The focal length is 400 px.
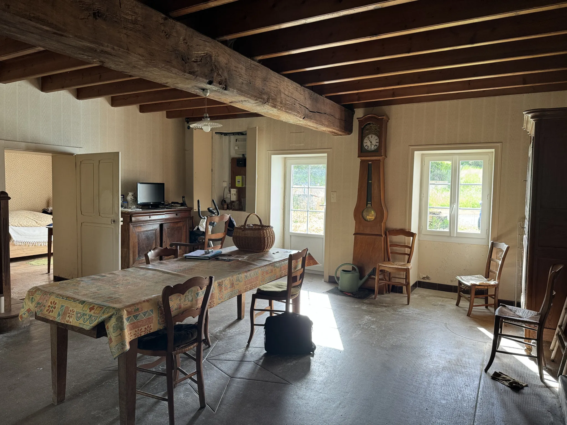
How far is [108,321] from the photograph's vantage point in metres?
2.28

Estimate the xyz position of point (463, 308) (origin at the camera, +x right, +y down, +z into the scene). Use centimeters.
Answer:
(224, 119, 506)

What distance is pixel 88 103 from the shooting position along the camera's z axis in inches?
230

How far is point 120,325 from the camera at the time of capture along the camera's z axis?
7.38 feet

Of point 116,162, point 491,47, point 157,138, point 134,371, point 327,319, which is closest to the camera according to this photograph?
point 134,371

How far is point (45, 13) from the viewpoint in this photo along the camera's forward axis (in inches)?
77.5

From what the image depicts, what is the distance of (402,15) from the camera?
9.66ft

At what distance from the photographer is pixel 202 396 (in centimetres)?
271

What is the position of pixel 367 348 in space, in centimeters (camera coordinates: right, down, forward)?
(78, 126, 376)

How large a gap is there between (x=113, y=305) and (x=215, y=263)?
4.43ft

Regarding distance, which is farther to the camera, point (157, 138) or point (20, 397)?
point (157, 138)

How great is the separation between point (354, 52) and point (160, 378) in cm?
319

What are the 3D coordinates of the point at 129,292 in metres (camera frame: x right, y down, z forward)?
(-1.00, 0.52, 2.62)

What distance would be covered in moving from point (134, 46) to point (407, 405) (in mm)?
2922

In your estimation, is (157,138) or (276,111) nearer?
(276,111)

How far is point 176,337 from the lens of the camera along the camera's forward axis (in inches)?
104

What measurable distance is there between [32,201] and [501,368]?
31.6ft

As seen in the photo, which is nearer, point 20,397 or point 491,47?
point 20,397

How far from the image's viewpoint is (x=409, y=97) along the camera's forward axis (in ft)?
17.1

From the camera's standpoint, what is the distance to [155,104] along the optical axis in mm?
6445

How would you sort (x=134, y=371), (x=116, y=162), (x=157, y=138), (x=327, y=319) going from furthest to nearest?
(x=157, y=138)
(x=116, y=162)
(x=327, y=319)
(x=134, y=371)

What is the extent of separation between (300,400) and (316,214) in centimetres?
427

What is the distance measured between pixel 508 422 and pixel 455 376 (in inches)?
24.2
